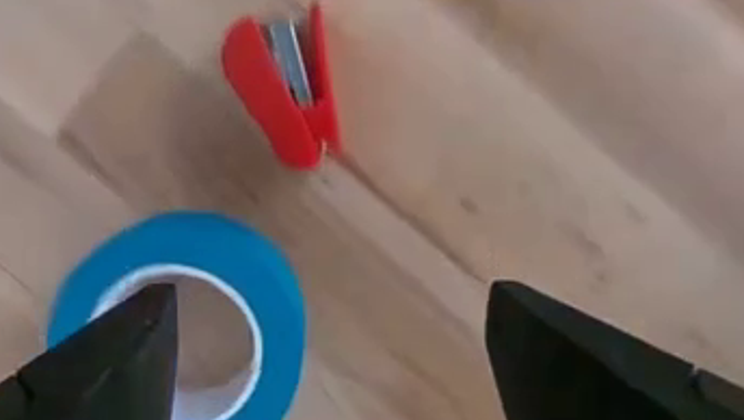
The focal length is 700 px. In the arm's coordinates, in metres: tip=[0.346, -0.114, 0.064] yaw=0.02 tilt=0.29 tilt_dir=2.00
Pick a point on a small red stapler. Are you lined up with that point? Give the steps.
Small red stapler: pixel (284, 85)
Spot straight below the gripper: (351, 233)
Error right in the image ≈ -0.016 m
Error up in the image ≈ 0.036 m
Image right, in the arm's axes = (cos(yaw), sin(yaw)) = (cos(0.02), sin(0.02)) = (1.000, 0.020)
Image up, in the arm's axes = (-sin(yaw), cos(yaw)) = (-0.020, 1.000)
Move = error right * image right + error up * image up = -0.016 * (1.000, 0.020) + 0.036 * (-0.020, 1.000) = (-0.017, 0.036) m
New position = tip + move = (0.346, -0.114) + (-0.017, 0.036) = (0.329, -0.078) m
Distance to move = sqrt((-0.017)^2 + 0.036^2) = 0.040 m
Lined up (within 0.02 m)? 0.040 >= 0.02, so no
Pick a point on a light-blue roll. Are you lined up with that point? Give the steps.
Light-blue roll: pixel (254, 286)
Spot straight below the gripper: (351, 233)
Error right in the image ≈ -0.022 m
Error up in the image ≈ -0.010 m
Image right, in the arm's axes = (cos(yaw), sin(yaw)) = (cos(0.02), sin(0.02)) = (1.000, 0.020)
Image up, in the arm's axes = (-sin(yaw), cos(yaw)) = (-0.020, 1.000)
Move = error right * image right + error up * image up = -0.022 * (1.000, 0.020) + (-0.010) * (-0.020, 1.000) = (-0.022, -0.010) m
New position = tip + move = (0.346, -0.114) + (-0.022, -0.010) = (0.324, -0.124) m
Distance to move = sqrt((-0.022)^2 + (-0.010)^2) = 0.024 m
Lined up (within 0.02 m)? 0.024 >= 0.02, so no
